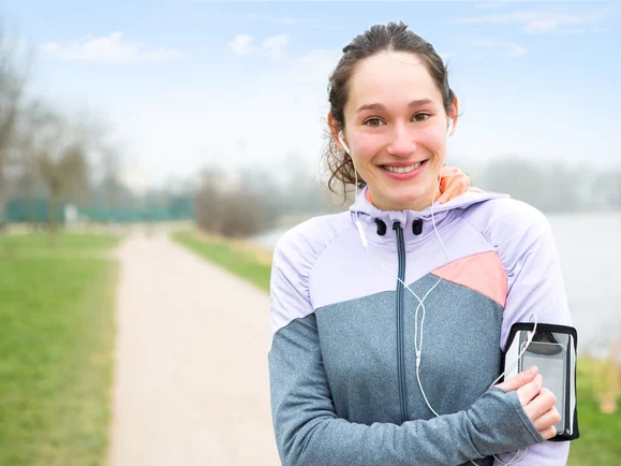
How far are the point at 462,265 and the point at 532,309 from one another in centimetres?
17

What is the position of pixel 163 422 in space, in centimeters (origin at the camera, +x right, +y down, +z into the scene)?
(-103, 133, 482)

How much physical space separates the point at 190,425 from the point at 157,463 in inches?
26.8

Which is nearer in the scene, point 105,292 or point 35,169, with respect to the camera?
point 105,292

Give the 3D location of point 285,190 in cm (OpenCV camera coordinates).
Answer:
(-55, -95, 1542)

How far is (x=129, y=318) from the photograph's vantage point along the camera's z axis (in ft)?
28.8

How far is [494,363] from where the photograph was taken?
1428 millimetres

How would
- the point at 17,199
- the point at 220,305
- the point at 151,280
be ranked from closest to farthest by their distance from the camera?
the point at 220,305
the point at 151,280
the point at 17,199

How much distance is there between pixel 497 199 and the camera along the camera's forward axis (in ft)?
4.95

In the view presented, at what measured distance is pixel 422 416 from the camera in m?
1.42

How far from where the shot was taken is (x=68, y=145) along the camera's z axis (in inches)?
929

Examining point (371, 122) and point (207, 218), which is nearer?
point (371, 122)

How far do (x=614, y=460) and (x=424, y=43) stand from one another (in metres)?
3.44

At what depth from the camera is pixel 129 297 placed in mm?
10524

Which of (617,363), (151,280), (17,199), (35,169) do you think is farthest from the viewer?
(17,199)

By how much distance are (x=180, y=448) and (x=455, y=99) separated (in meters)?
3.47

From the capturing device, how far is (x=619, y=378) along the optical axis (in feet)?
16.4

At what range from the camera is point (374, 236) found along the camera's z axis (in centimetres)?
156

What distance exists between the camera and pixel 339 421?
1429 mm

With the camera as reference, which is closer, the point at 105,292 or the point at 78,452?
the point at 78,452

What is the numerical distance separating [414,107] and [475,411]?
0.62 m

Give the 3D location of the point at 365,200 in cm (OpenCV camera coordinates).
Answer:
(13, -8, 159)

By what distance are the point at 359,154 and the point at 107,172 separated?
1237 inches
